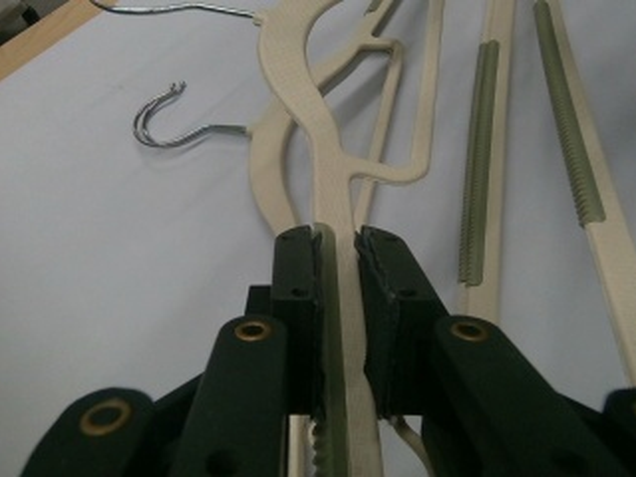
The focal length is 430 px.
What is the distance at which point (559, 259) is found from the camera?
0.595 ft

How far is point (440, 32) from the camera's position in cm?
25.2

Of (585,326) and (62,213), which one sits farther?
(62,213)

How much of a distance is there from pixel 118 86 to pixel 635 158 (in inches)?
11.67

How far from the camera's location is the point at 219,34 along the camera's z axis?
292 millimetres

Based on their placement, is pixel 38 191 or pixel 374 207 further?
pixel 38 191

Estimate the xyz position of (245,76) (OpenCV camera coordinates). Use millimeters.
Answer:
(-46, -102, 267)

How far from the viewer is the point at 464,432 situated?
2.50 inches

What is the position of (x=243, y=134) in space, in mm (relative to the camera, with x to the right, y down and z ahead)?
(-43, -60, 244)

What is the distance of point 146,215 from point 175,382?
0.093 metres

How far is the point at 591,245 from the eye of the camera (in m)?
0.173

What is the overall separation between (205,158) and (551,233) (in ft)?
0.576

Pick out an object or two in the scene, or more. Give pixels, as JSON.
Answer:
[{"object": "wire hook", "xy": [161, 144]}]

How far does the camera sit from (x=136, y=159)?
24.8 cm

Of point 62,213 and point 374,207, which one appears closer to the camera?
point 374,207

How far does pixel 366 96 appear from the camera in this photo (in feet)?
0.794

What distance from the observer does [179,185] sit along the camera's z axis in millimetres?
232

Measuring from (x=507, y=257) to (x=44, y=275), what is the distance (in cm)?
22.6
